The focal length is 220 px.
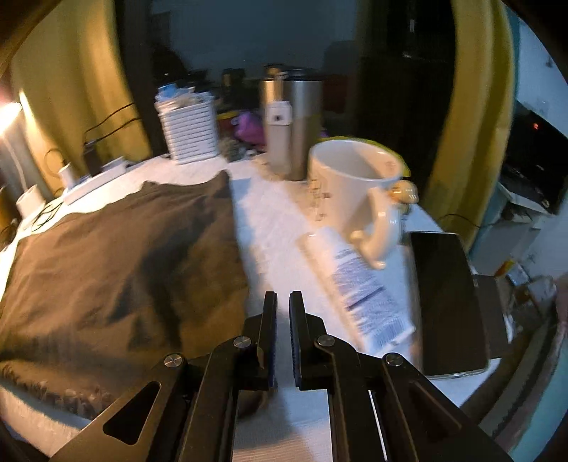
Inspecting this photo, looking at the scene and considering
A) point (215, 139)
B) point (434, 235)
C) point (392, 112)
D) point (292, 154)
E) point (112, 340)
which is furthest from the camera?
point (392, 112)

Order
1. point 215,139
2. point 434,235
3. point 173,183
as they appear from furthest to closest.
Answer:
1. point 215,139
2. point 173,183
3. point 434,235

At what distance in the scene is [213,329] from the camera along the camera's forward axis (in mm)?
159

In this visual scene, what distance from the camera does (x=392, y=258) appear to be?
0.681 feet

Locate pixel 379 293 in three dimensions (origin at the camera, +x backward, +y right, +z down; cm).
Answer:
(-15.9, 7.8, 4.1)

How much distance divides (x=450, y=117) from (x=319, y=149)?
1.670ft

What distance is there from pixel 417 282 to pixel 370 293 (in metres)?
0.060

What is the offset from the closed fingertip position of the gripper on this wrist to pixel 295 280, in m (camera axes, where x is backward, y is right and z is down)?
(-0.067, 0.011, -0.002)

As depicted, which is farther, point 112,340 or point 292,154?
point 292,154

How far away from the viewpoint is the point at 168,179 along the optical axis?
1.132ft

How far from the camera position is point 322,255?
184 mm

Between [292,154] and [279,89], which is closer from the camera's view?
[279,89]

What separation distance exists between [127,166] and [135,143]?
0.207 feet

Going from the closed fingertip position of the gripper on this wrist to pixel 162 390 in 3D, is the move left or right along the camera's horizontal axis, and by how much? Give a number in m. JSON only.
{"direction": "left", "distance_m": 0.039}

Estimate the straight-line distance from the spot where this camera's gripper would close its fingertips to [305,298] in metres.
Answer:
0.058

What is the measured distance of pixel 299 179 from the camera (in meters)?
0.309

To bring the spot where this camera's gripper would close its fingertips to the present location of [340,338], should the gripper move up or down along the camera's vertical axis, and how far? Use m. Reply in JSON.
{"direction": "down", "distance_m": 0.039}

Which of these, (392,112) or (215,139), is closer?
(215,139)

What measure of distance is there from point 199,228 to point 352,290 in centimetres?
17.5

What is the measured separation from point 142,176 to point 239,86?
1.418 feet

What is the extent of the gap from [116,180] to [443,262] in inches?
23.55

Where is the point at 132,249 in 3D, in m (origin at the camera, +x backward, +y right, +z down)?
(-0.196, -0.161, 0.008)

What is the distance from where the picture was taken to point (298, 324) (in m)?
0.089

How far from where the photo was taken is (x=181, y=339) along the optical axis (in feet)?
0.496

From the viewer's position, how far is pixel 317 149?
214 mm

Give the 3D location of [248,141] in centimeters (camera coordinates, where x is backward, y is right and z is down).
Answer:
(-36.6, -6.1, -18.4)

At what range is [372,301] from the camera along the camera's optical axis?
156 millimetres
